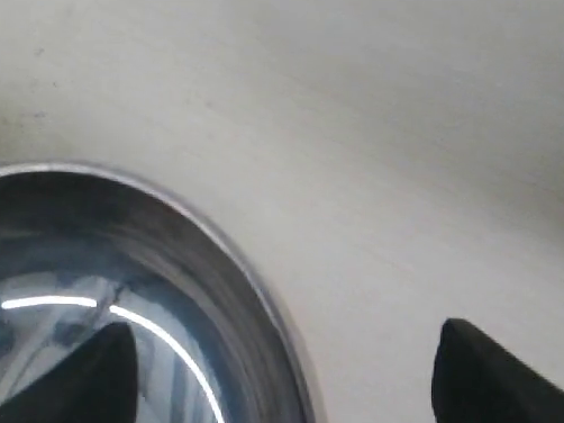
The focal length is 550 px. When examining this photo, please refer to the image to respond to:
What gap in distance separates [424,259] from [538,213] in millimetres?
35

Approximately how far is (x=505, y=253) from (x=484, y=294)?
1.3cm

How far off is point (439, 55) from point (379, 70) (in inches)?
0.79

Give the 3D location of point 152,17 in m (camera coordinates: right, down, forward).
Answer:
(-0.050, -0.074, 0.214)

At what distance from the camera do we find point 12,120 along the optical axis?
21.5 cm

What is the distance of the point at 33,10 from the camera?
229 mm

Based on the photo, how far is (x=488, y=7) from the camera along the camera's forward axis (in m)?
0.18

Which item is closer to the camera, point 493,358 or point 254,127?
point 493,358

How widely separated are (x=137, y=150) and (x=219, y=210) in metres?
0.04

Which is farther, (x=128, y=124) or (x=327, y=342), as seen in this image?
(x=128, y=124)

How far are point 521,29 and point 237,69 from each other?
96mm

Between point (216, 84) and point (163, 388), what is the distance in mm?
105

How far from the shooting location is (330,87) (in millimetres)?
189

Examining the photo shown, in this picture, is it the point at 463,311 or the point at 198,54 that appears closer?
the point at 463,311

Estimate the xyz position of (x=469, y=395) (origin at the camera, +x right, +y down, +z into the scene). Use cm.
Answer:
(3.3, 3.3, 9.9)

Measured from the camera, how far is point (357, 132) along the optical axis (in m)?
0.18

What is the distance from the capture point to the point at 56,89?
215 millimetres

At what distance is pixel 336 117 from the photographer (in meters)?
0.19

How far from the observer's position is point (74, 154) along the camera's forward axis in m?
0.20

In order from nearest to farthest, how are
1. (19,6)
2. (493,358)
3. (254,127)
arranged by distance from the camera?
(493,358) < (254,127) < (19,6)

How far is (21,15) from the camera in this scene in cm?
23.0

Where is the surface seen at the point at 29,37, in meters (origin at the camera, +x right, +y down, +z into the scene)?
(-0.101, -0.070, 0.225)

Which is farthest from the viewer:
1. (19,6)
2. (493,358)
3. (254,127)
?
(19,6)
